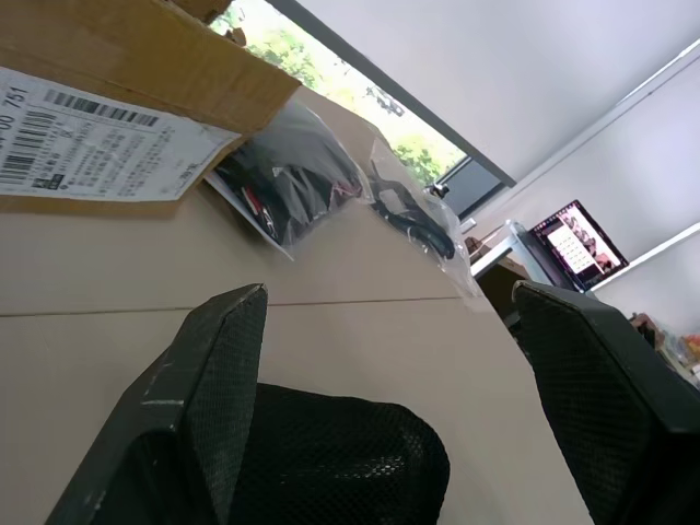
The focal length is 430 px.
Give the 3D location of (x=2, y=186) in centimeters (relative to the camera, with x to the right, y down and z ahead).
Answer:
(-16.0, -3.6, 19.5)

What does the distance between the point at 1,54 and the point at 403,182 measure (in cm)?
57.5

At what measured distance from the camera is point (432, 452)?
9.87 inches

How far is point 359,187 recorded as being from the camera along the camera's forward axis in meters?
0.481

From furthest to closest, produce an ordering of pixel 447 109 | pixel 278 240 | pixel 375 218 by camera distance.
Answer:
pixel 447 109 → pixel 375 218 → pixel 278 240

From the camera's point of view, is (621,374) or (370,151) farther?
(370,151)

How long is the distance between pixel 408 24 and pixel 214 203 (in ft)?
2.225

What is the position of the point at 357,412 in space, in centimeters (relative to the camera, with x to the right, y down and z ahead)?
(0.4, 8.1, 23.4)

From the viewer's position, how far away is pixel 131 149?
0.721 ft

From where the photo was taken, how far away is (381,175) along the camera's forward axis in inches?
25.25

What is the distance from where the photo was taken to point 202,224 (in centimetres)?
31.4

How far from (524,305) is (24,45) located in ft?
0.611

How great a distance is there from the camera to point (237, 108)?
23.1 centimetres

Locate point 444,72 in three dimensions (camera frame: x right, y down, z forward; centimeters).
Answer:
(21.4, -43.5, 96.5)

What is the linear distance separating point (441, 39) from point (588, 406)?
96.3cm

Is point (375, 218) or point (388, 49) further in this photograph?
point (388, 49)

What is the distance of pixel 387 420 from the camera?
0.799 feet

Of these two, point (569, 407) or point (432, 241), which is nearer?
point (569, 407)

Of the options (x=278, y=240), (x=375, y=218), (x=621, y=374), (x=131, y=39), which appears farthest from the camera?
(x=375, y=218)

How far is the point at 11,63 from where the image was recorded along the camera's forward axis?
0.504 feet

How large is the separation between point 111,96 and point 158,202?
0.096 meters

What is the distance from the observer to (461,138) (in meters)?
1.207

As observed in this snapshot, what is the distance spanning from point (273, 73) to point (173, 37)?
0.186ft
